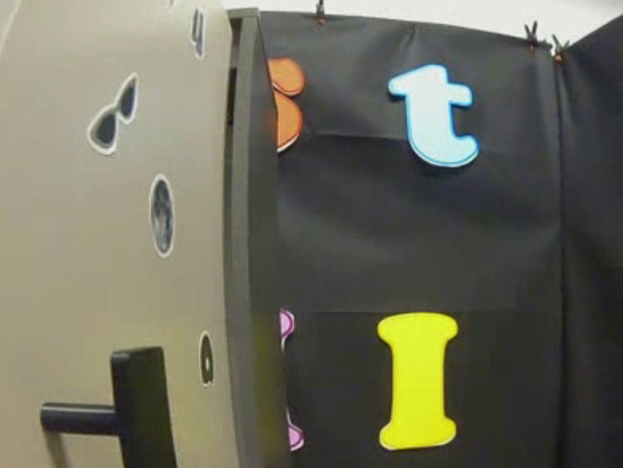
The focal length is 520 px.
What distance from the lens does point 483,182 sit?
97.5 cm

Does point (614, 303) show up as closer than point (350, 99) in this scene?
Yes

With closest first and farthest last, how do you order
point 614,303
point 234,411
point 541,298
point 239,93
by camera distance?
point 234,411
point 239,93
point 614,303
point 541,298

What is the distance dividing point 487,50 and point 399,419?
0.921 meters

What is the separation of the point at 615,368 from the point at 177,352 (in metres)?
0.841

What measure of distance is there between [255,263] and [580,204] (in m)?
0.773

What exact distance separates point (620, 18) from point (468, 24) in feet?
1.202

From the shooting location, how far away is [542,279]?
94.8 cm

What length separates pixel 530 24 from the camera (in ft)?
3.660

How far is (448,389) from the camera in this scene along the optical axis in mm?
892

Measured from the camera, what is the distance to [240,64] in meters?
0.452

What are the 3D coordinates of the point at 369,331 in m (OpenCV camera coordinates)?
(0.103, 0.200, 0.899)

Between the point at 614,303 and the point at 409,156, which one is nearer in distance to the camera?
the point at 614,303

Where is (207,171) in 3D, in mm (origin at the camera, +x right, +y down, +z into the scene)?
(-79, -54, 375)

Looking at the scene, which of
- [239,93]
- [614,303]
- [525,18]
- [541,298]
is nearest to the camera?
[239,93]

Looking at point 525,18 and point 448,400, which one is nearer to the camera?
point 448,400

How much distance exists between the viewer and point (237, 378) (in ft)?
1.288

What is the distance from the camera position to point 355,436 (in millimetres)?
862

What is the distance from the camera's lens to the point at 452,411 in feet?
2.904

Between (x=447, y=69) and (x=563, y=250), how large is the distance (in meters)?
0.506

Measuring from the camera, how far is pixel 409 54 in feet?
3.338

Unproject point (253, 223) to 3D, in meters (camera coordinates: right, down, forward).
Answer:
(-0.052, -0.011, 0.450)

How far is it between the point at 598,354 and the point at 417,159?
21.91 inches
